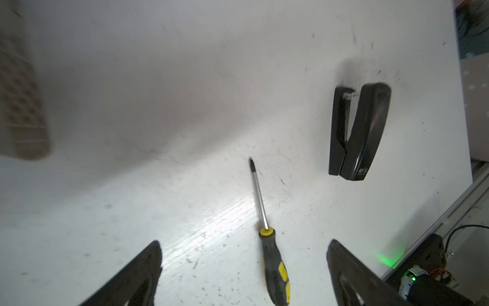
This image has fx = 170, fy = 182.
- Dragging the black stapler to the right in the image: away from the centre or toward the centre?
- Away from the centre
- Would a small pan to the left move the black stapler closer to the edge of the picture?
- Yes
